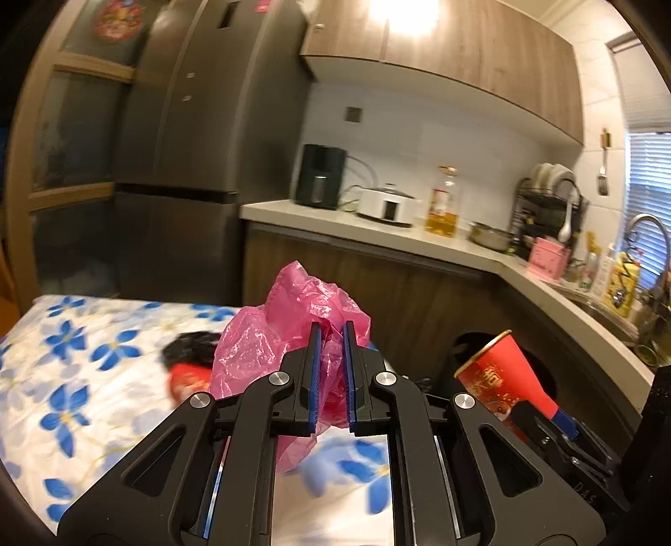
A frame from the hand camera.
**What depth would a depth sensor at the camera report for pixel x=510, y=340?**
around 15.2 cm

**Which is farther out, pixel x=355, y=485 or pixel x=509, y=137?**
pixel x=509, y=137

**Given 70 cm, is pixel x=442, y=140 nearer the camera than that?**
no

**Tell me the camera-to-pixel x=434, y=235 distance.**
around 102.5 cm

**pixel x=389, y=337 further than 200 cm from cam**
no

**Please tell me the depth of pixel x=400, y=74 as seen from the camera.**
around 92.1 cm

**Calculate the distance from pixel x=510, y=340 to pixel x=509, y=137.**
around 157.3 cm

